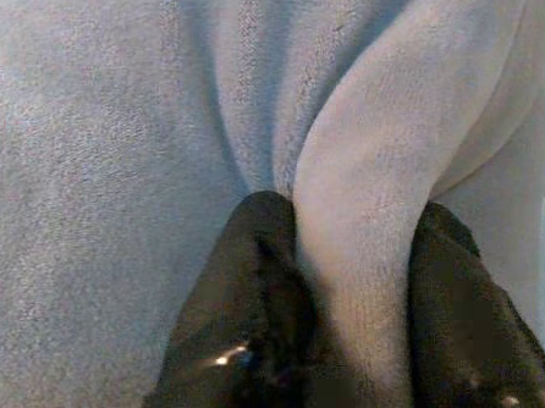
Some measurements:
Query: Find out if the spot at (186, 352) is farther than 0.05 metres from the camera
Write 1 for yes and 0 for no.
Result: 1
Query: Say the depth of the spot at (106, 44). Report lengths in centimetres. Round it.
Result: 10 centimetres
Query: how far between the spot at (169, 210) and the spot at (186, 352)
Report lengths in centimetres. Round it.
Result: 4 centimetres
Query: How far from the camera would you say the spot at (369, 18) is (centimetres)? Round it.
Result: 9 centimetres
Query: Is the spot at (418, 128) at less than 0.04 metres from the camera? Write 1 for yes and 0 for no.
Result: 0
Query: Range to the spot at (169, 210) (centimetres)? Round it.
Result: 10 centimetres
